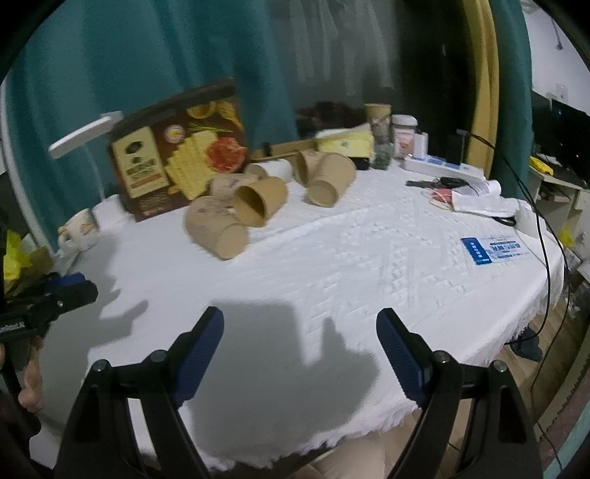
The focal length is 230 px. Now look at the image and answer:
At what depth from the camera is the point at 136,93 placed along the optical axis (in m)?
0.388

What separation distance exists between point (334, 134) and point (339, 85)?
0.636 metres

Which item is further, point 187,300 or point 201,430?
point 187,300

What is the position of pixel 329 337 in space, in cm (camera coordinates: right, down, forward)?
(3.1, 8.7, 18.7)

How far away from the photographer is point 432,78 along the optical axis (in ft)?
2.269

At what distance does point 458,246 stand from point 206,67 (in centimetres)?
65.6

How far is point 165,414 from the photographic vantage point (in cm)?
4.2

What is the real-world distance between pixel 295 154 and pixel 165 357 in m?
0.472

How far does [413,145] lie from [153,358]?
54.8 centimetres

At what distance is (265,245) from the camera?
1.024 feet

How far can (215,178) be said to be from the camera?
15.67 inches

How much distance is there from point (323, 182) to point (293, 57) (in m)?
0.774

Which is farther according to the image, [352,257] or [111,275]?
[111,275]

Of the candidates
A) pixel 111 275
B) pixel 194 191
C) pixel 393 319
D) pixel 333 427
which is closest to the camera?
pixel 393 319

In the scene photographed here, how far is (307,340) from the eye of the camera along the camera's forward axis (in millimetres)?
188

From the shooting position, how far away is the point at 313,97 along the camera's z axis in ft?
2.738

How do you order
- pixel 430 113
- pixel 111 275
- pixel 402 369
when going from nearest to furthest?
1. pixel 402 369
2. pixel 111 275
3. pixel 430 113

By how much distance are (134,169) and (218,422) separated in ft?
1.689

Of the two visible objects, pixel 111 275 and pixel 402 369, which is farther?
pixel 111 275

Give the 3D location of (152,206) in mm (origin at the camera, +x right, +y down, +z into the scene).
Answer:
(-341, -81, 467)

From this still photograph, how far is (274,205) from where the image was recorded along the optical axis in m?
0.355

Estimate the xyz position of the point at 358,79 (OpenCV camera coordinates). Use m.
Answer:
(0.300, -0.768, 0.862)

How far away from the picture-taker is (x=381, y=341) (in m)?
0.101
